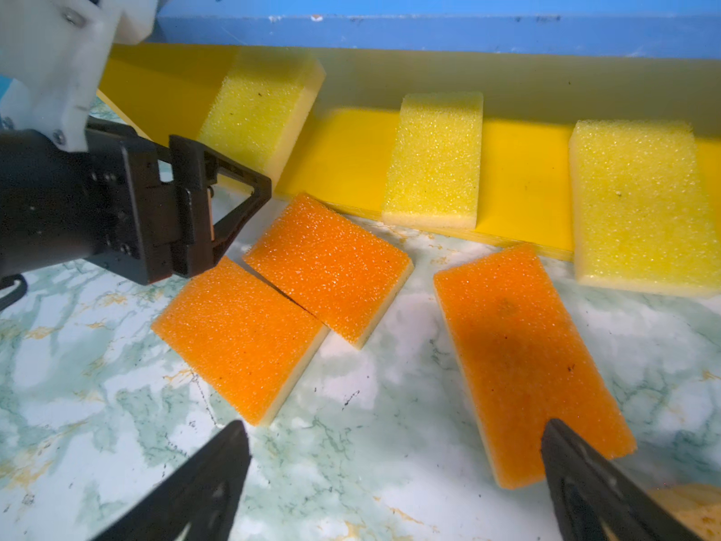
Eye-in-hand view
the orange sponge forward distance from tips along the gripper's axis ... 7.3 centimeters.
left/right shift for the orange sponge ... Right 8.2 centimeters.
